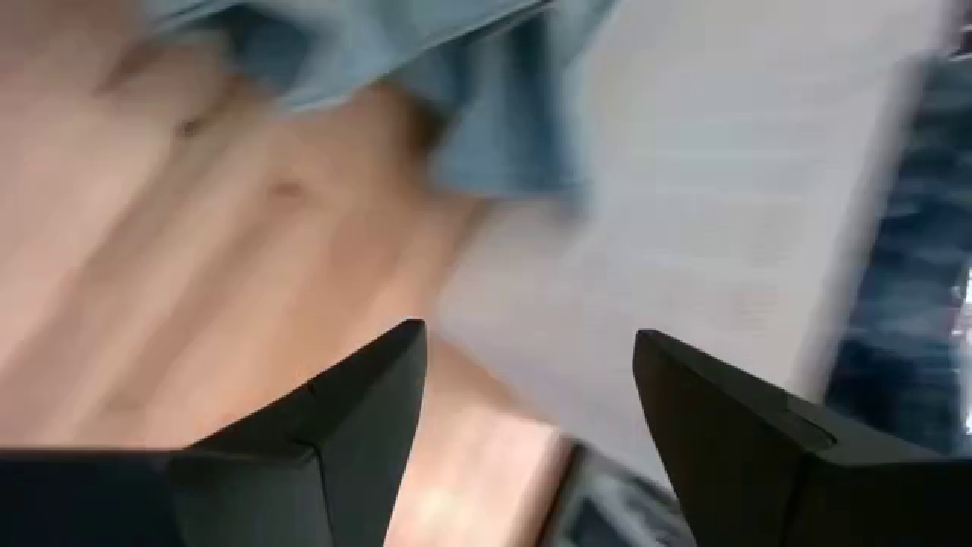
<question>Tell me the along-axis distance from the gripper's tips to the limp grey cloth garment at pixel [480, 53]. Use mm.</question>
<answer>approximately 194 mm</answer>
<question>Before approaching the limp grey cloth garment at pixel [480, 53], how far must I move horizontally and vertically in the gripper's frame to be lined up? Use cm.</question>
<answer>left: 1.4 cm / up: 7.3 cm</answer>
